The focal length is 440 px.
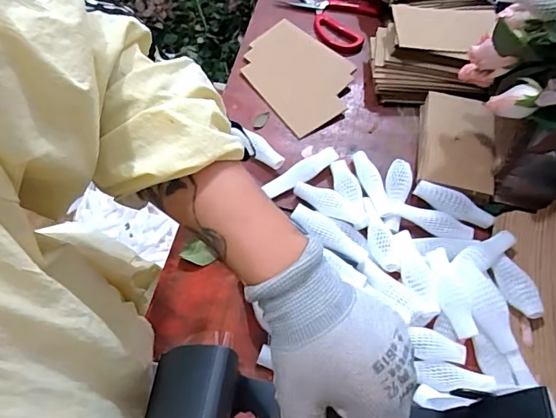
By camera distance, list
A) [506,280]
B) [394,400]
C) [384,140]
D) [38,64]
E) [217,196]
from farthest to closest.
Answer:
[384,140]
[506,280]
[217,196]
[394,400]
[38,64]

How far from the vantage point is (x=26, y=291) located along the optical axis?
0.20 meters

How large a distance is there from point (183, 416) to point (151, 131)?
0.17 m

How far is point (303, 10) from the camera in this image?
692 mm

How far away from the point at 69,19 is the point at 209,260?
0.30 metres

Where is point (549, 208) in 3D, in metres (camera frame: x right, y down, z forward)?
(0.295, -0.001, 0.507)

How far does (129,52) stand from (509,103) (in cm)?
36.8

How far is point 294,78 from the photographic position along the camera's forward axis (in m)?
0.62

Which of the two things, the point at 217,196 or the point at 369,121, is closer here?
the point at 217,196

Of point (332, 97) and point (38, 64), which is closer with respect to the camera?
point (38, 64)

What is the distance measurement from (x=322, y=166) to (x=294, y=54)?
0.21 meters

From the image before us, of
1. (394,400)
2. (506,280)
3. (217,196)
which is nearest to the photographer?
(394,400)

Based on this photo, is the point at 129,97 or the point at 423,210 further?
the point at 423,210

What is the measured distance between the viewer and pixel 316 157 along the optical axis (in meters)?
0.54

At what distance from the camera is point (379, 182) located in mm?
532

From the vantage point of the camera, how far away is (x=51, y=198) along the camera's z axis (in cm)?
28.0

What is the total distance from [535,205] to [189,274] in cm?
39.2

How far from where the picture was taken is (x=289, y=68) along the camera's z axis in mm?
633

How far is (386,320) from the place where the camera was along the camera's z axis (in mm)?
283

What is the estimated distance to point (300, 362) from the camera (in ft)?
0.85

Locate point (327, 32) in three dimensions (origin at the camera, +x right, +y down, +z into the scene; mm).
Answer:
(76, -273, 679)

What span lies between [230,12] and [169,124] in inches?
67.05

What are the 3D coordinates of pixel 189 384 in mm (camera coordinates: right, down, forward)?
(-55, 108, 271)
